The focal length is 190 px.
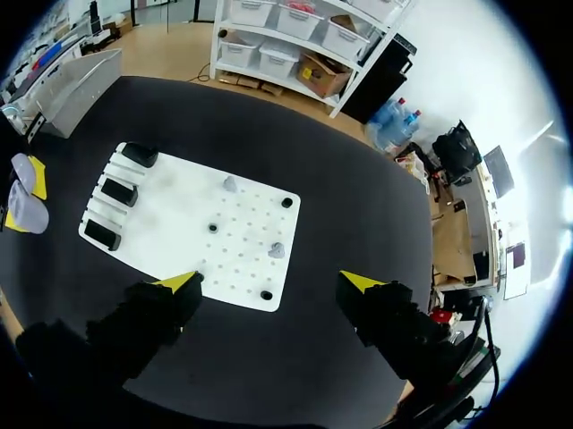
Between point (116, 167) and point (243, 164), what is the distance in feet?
0.64

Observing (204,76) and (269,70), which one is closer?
(269,70)

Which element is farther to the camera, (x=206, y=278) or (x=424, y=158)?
(x=424, y=158)

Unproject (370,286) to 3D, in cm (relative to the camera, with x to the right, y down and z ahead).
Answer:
(4.8, 4.0, 8.3)

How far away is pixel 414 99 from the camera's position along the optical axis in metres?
1.30

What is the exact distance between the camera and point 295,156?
0.962ft

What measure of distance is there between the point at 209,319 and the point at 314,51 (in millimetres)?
1699

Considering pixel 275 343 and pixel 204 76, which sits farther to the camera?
pixel 204 76

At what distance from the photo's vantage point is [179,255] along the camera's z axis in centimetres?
19.5

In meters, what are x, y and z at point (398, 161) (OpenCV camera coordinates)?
(1.132, -0.434, 1.436)

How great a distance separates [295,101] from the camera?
4.822 ft

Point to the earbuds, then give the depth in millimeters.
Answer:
[230,184], 208 millimeters

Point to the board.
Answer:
(169, 214)

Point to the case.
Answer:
(26, 211)

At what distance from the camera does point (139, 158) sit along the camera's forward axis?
0.19 m

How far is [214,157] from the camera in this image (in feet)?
0.84

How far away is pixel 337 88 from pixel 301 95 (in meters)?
0.35

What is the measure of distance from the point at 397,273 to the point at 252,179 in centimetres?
30.0

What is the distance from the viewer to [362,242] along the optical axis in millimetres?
277

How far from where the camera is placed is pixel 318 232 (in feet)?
0.86
